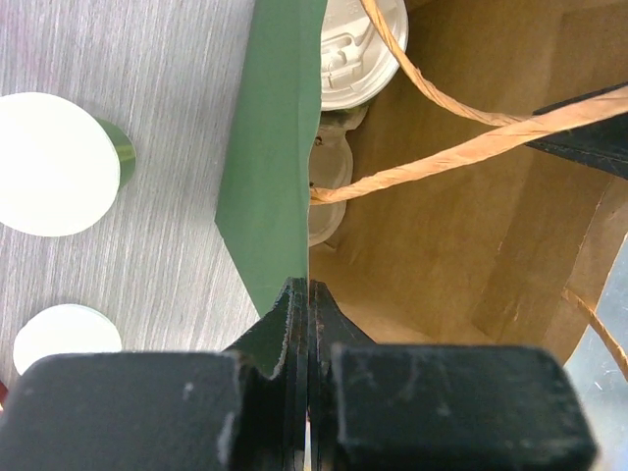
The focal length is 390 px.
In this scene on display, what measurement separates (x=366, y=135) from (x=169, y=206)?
0.20 m

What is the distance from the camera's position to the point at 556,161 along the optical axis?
0.17 m

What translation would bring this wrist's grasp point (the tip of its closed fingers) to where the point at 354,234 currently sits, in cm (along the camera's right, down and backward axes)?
(3.9, -2.1, -19.3)

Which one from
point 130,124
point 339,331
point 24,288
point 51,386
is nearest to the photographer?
point 51,386

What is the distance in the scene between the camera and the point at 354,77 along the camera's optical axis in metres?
0.23

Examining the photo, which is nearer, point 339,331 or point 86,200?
point 339,331

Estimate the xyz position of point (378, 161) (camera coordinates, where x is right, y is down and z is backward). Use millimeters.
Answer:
(52, -63, -318)

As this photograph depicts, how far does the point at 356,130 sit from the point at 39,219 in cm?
25.6

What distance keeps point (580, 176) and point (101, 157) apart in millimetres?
262

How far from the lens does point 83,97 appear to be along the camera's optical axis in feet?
1.09

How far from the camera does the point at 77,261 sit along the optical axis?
368 millimetres

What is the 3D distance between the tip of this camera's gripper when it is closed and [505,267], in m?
0.10

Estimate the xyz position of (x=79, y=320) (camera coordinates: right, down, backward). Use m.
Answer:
(-0.227, 0.080, -0.368)

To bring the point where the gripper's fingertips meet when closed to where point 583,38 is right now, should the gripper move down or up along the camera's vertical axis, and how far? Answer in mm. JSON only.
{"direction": "up", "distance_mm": 96}

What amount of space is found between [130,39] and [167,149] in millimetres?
94

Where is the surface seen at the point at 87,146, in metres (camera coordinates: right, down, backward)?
(-0.142, -0.057, -0.239)

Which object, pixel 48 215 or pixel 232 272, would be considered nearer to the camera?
pixel 48 215

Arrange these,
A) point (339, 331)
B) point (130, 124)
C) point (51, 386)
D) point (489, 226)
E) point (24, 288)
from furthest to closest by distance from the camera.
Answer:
point (24, 288) → point (130, 124) → point (489, 226) → point (339, 331) → point (51, 386)

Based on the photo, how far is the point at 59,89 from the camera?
0.33m

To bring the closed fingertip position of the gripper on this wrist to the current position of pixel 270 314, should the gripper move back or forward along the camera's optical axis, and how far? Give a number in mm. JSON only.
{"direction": "back", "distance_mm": 46}

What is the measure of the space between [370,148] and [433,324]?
167 millimetres

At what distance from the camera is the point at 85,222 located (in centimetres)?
25.7

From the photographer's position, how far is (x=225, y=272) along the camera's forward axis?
395 millimetres

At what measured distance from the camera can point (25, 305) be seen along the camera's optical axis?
0.37 meters

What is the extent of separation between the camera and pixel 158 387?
32 millimetres

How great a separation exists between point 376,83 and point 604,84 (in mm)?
120

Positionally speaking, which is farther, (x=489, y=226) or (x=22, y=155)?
(x=22, y=155)
